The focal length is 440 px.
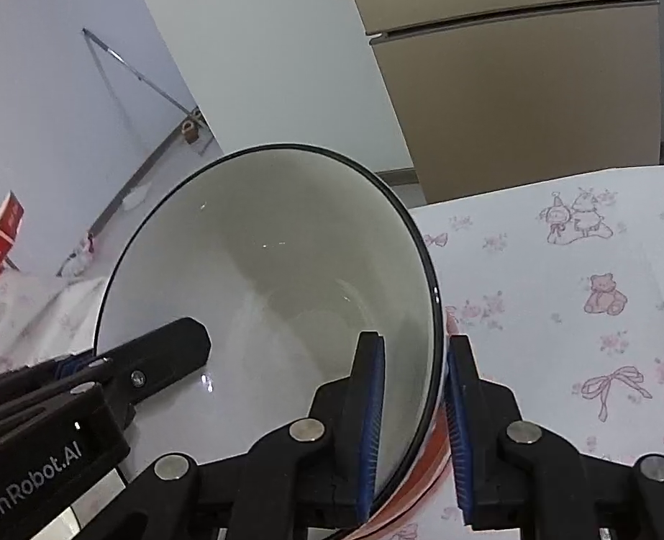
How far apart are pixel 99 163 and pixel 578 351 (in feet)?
9.289

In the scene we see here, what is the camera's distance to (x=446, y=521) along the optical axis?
16.3cm

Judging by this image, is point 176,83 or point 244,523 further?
point 176,83

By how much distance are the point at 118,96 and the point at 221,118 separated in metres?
1.438

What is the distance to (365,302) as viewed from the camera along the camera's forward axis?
15.2cm

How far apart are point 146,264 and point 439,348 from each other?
10.8 centimetres

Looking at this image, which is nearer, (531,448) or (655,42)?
(531,448)

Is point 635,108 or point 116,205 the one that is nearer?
point 635,108

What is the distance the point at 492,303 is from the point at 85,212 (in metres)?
2.692

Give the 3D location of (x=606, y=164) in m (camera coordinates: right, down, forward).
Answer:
(0.528, -0.200, 0.718)

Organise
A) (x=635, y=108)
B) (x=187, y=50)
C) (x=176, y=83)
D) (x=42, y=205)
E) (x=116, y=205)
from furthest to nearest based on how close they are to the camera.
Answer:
1. (x=176, y=83)
2. (x=116, y=205)
3. (x=42, y=205)
4. (x=187, y=50)
5. (x=635, y=108)

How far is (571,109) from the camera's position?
665 millimetres

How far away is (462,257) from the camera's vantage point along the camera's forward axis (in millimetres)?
262

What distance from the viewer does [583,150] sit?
71.8 centimetres

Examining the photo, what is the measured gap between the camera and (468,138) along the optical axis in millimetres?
789

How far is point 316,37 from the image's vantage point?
48.42 inches

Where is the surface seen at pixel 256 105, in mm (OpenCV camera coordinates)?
(-286, -580, 1498)

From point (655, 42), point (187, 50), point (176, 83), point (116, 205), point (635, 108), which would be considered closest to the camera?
point (655, 42)

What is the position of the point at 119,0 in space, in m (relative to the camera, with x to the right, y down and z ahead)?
(-1.521, -1.728, 2.322)

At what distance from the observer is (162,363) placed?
134 millimetres

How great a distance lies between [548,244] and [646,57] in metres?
0.593

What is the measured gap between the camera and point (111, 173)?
8.255 ft

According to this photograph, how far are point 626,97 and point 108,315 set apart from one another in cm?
81.4
